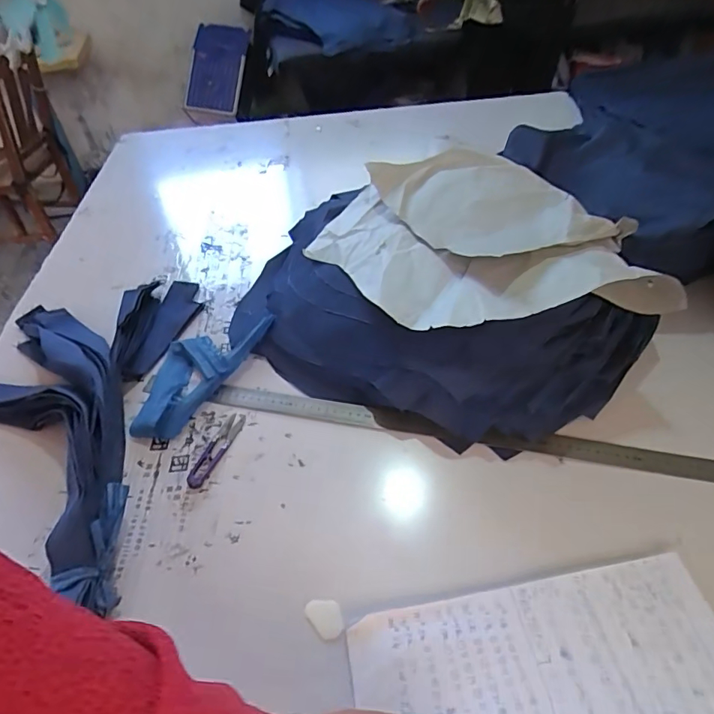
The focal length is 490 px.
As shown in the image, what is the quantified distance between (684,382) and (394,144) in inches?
34.56

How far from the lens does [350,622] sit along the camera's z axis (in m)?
0.424

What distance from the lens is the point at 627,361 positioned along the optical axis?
1.888ft

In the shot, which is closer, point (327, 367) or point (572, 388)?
point (572, 388)

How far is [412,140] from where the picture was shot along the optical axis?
1.206m

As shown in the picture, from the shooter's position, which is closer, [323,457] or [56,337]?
[323,457]

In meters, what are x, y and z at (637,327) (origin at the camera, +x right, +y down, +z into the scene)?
(0.335, -0.035, 0.583)

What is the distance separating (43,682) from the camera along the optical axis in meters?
0.240

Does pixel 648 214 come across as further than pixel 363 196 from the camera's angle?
No

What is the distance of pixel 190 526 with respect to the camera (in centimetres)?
50.2

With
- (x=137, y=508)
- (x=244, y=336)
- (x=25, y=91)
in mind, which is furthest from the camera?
(x=25, y=91)

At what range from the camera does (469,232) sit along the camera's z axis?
68.1 centimetres

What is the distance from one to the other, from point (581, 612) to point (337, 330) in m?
0.391

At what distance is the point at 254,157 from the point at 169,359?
69.5cm

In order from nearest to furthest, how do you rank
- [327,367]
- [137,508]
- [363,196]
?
[137,508]
[327,367]
[363,196]

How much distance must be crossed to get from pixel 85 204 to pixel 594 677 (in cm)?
110.1

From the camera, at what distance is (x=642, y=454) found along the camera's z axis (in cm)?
52.8

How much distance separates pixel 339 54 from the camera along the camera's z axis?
1.890 m

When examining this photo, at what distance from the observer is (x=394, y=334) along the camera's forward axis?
0.561m

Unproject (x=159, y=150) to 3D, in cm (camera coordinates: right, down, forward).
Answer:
(-52.9, -55.4, 130.7)

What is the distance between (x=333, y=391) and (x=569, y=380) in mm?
273

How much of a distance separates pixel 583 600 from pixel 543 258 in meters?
0.357

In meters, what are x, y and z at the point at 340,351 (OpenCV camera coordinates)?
(-0.021, -0.007, 0.610)
